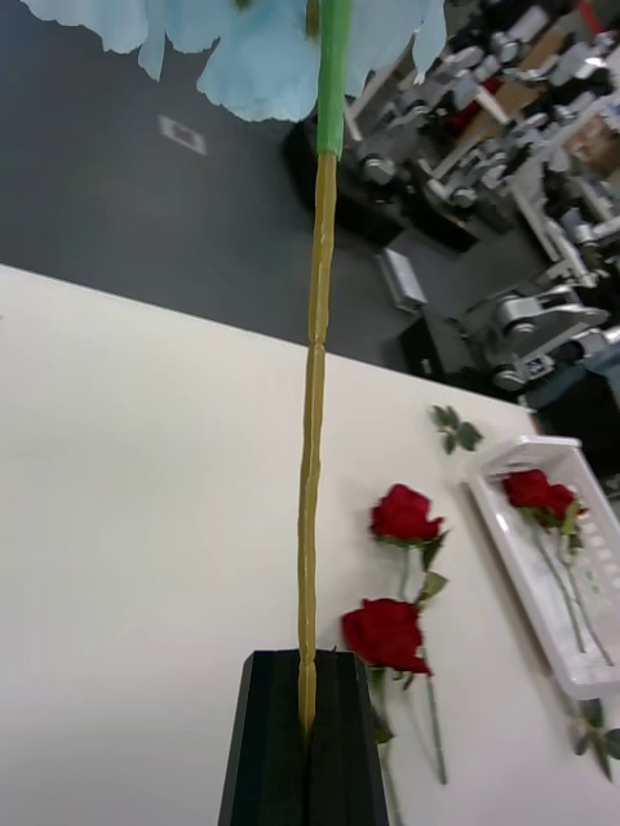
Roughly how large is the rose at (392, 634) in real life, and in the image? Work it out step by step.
Actual span ≈ 7.9 cm
Endpoints: (343, 628), (421, 638)
Span in pixels = √((421 − 343)² + (638 − 628)²) = 79 px
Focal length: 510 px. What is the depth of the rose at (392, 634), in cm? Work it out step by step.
Distance from the camera = focal length × actual span / span in pixels = 510 × 7.9 / 79 = 51.0 cm
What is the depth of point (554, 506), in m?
0.87
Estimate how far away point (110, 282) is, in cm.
160.0
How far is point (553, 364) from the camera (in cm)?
209.1
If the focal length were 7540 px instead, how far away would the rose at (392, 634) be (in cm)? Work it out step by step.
Distance from the camera = focal length × actual span / span in pixels = 7540 × 7.9 / 79 = 754.0 cm
